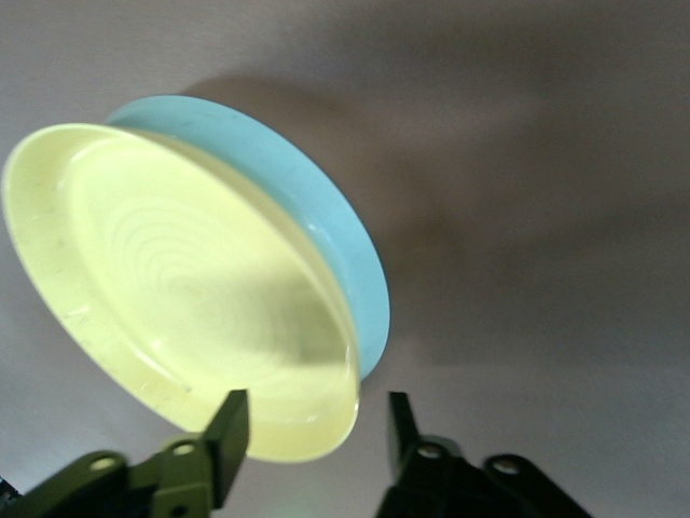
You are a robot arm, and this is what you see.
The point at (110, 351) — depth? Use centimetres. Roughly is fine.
24 cm
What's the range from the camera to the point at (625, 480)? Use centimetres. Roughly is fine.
19 cm
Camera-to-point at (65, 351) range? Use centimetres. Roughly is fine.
38 cm
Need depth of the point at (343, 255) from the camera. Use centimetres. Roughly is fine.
17 cm
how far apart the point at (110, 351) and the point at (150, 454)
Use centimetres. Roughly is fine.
26 cm
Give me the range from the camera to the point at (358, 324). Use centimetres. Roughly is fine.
18 cm
